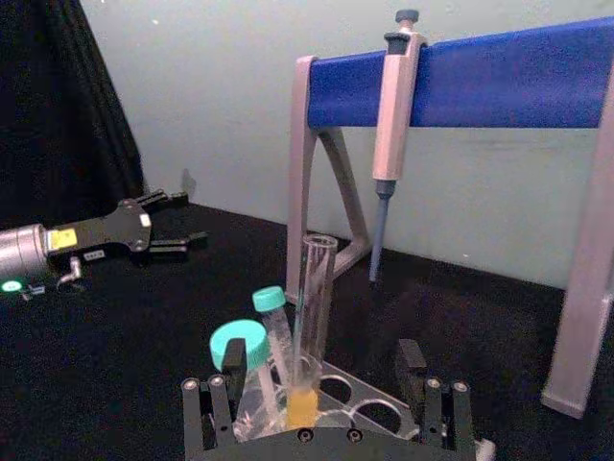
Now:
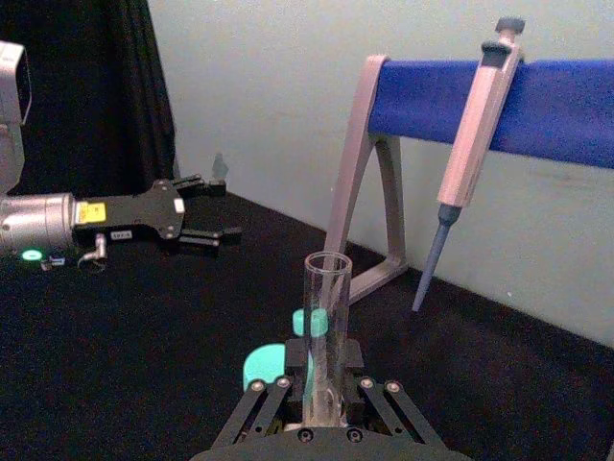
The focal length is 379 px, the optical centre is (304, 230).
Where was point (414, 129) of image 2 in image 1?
[347, 117]
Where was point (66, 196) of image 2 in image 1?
[36, 227]
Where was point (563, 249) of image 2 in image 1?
[502, 207]
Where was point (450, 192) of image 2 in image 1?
[382, 169]
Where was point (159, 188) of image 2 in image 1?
[125, 207]
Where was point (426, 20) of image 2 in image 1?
[349, 18]
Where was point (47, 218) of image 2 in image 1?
[20, 249]
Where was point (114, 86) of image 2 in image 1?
[72, 120]
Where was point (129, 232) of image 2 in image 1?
[101, 252]
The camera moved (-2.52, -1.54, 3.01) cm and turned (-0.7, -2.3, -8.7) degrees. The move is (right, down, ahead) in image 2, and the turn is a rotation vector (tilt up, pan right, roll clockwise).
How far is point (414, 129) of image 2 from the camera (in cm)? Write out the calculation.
Match in image 1: (347, 117)
Lens distortion: small
Without the rotation = (347, 117) rotated by (0.7, 2.3, 8.7) degrees = (380, 120)
Shift in x = 380 - 414 = -34 px
Pixels from centre = 380 - 304 = 76 px
Depth = (focal length · move right - pixels from centre · move ahead) / shift = (379 · (-2.52) - 76 · 3.01) / (-34) = (-955.08 - 228.76) / (-34) = -1183.84 / (-34) = 34.8 cm
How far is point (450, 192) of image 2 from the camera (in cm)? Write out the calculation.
Match in image 1: (382, 169)
Lens distortion: small
Without the rotation = (382, 169) rotated by (0.7, 2.3, 8.7) degrees = (407, 177)
Shift in x = 407 - 450 = -43 px
Pixels from centre = 407 - 304 = 103 px
Depth = (focal length · move right - pixels from centre · move ahead) / shift = (379 · (-2.52) - 103 · 3.01) / (-43) = (-955.08 - 310.03) / (-43) = -1265.11 / (-43) = 29.4 cm
